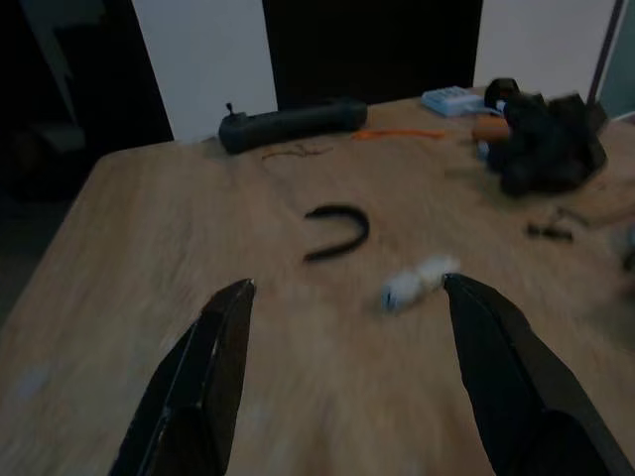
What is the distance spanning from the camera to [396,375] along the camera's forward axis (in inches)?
8.17

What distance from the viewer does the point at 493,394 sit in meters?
0.08

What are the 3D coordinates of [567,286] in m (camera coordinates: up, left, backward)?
(-0.035, -0.165, -0.264)

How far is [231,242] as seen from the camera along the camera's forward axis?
34.5 centimetres

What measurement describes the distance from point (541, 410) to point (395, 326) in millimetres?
177

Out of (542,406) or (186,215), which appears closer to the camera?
(542,406)

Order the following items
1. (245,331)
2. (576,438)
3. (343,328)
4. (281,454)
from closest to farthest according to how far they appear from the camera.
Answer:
(576,438) < (245,331) < (281,454) < (343,328)

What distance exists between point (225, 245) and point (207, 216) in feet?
0.21

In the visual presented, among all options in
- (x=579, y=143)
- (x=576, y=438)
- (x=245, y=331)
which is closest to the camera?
(x=576, y=438)

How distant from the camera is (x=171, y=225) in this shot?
38.4cm

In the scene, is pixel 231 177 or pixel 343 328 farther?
pixel 231 177

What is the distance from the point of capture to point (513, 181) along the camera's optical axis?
0.37 meters

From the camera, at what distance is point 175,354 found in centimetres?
7.5

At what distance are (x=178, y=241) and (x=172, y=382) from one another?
0.30 m

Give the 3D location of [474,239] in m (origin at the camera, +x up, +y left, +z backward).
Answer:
(-0.006, -0.127, -0.324)

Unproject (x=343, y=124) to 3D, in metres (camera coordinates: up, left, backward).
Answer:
(0.158, -0.039, -0.589)

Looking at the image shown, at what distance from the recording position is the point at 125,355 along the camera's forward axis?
9.46 inches

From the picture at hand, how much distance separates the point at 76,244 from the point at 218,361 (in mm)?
361

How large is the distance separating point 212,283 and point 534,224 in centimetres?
26.6

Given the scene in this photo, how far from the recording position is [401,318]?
0.24 meters

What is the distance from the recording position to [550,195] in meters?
0.38

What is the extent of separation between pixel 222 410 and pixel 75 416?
175 mm

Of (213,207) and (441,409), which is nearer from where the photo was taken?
(441,409)
